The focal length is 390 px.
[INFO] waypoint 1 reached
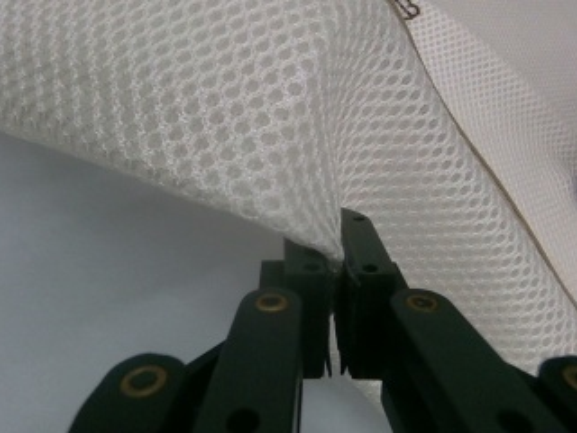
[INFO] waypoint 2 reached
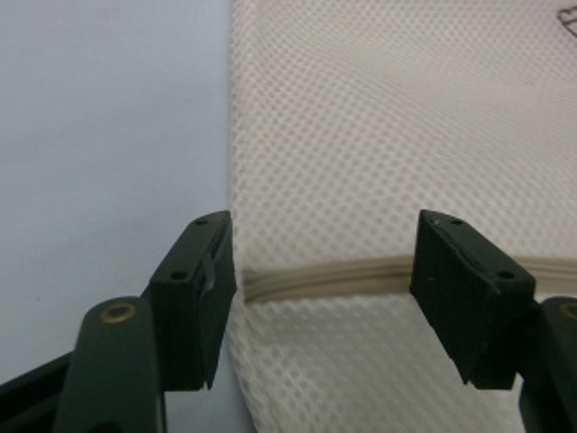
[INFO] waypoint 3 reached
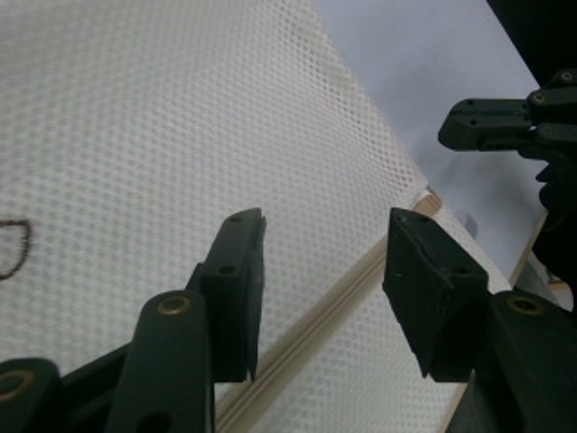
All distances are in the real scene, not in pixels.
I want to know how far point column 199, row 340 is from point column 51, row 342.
Straight line: 9.0 centimeters.
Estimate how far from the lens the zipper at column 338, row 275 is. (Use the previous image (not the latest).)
Around 12.0 centimeters.
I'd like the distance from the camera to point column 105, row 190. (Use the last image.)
It's about 14.5 centimeters away.
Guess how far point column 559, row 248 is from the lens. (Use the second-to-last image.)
It's about 15.4 centimeters away.
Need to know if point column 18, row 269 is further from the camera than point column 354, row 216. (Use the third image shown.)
Nope
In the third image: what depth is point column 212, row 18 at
The camera is 18.8 centimeters from point column 212, row 18.
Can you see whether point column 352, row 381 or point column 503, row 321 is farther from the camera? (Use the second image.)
My answer is point column 352, row 381.
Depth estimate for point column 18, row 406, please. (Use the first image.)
Looks like 10.9 centimeters.
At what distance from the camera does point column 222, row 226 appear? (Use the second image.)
Approximately 9.2 centimeters.
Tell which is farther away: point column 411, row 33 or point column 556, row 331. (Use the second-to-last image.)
My answer is point column 411, row 33.
